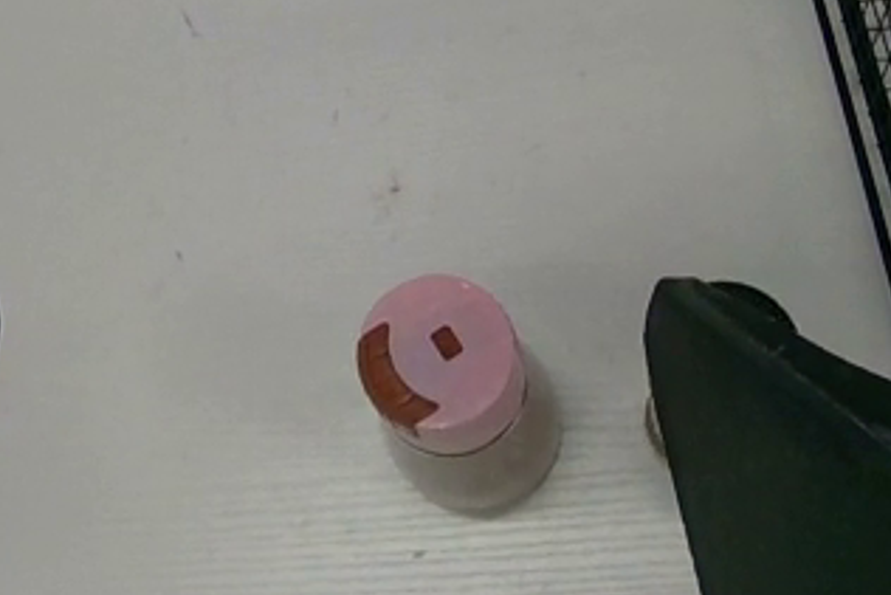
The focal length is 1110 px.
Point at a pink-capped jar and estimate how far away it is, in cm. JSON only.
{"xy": [469, 418], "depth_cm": 30.8}
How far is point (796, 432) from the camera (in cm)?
10.0
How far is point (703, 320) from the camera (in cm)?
12.7
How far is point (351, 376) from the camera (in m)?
0.428
